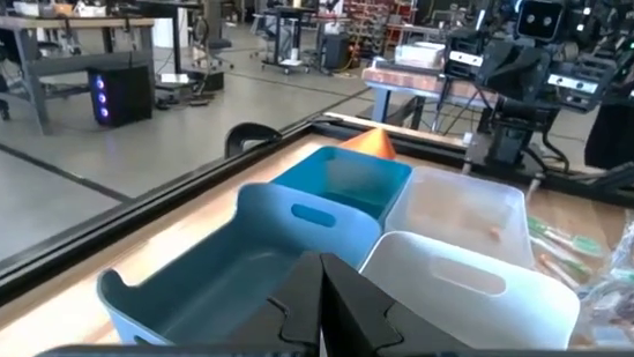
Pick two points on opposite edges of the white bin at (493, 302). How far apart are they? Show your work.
True span ≈ 14.4 cm
Edges: (365, 264), (570, 331)
Apparent span = √((570 - 365)² + (331 - 264)²) = 216 px
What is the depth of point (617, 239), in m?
0.49
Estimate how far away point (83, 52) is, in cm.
349.6
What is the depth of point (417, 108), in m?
2.45
